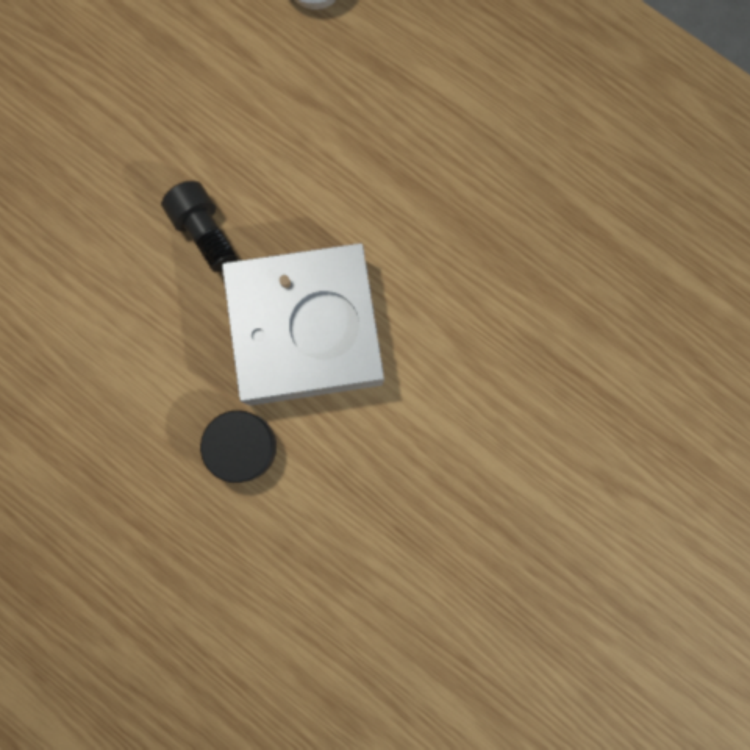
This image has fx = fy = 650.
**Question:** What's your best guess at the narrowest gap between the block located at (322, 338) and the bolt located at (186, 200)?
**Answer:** About 0.5cm.

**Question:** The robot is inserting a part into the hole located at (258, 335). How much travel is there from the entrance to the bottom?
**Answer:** About 0.4cm.

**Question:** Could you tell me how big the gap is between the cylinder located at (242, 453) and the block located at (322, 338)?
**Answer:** About 0.5cm.

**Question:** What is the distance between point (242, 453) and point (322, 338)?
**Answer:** About 8.8cm.

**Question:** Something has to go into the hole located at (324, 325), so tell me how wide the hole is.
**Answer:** About 4.4cm.

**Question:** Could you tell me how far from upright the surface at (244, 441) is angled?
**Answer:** About 90°.

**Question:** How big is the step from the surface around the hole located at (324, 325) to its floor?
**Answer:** About 0.6cm.

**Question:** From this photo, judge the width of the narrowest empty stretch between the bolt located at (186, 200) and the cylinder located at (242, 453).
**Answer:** About 9.3cm.

